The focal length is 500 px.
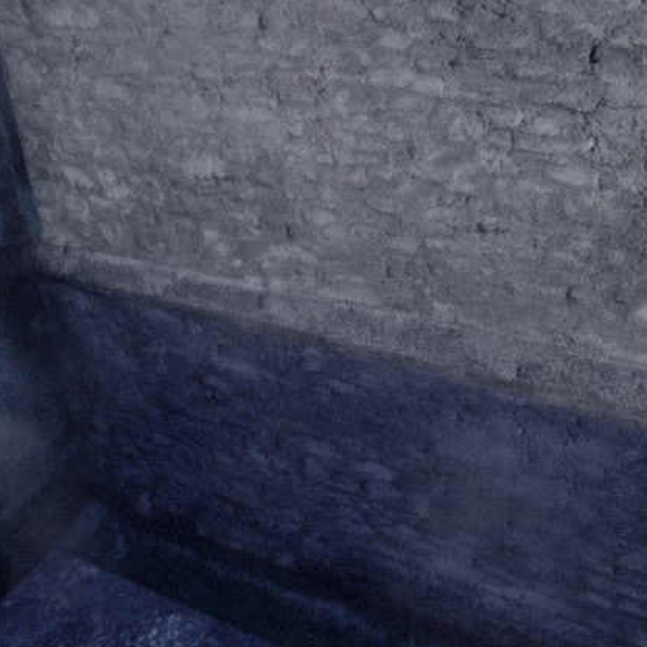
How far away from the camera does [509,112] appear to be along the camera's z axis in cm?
211

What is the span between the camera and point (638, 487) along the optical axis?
2.59 m

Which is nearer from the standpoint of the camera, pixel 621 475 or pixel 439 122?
pixel 439 122

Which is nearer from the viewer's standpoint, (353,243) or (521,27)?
(521,27)

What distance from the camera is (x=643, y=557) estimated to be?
283 cm

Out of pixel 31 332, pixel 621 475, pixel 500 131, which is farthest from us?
pixel 31 332

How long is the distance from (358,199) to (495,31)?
108cm

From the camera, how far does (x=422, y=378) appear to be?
2.86 m

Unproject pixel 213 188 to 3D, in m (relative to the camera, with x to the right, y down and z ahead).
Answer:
(-0.65, -0.84, 3.08)

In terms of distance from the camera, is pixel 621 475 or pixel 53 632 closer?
pixel 621 475

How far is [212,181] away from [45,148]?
1323 millimetres

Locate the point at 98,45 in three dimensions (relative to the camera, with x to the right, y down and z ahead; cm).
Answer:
(-130, -164, 294)

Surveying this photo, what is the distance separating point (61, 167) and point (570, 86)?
326 centimetres

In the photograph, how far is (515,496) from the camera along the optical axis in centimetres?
300

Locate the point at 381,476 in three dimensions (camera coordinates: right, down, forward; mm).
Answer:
(412, 985, 3413)

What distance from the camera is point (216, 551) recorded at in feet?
14.8

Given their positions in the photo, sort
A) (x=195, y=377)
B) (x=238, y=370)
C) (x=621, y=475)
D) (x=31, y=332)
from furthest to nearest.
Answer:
(x=31, y=332)
(x=195, y=377)
(x=238, y=370)
(x=621, y=475)

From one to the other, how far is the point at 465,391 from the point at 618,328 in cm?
87

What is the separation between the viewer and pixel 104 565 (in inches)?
180

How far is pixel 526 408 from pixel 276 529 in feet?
7.89

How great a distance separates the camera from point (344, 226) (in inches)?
110

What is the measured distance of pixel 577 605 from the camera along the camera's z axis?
330cm

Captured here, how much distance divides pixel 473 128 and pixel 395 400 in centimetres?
163
